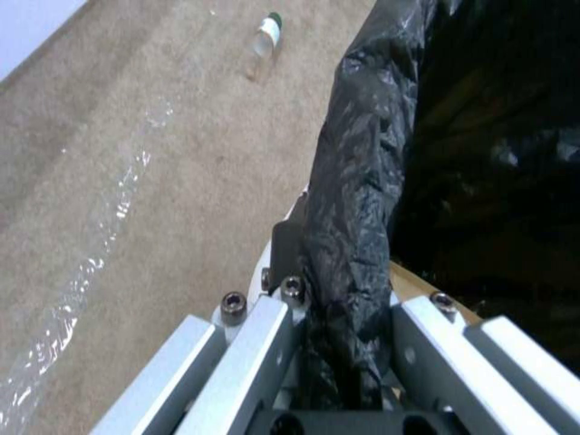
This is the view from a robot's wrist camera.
- pixel (551, 328) vs pixel (216, 219) nearer: pixel (551, 328)
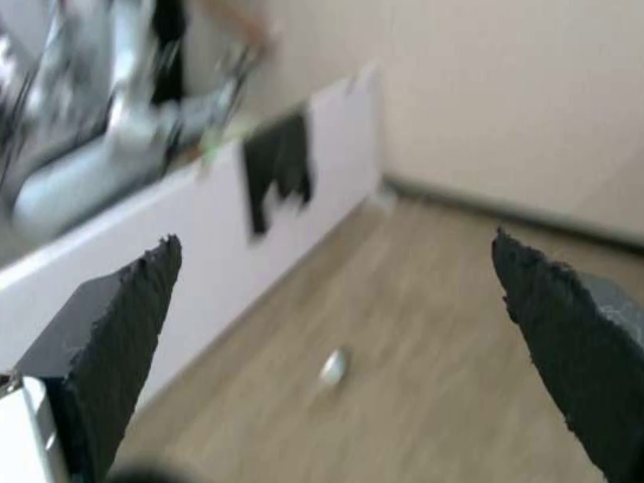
- pixel (292, 320) vs pixel (403, 178) nearer: pixel (292, 320)
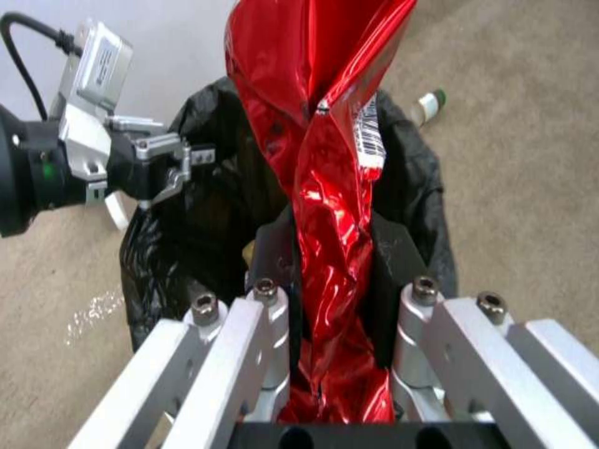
- pixel (440, 32) vs pixel (69, 181) nearer: pixel (69, 181)
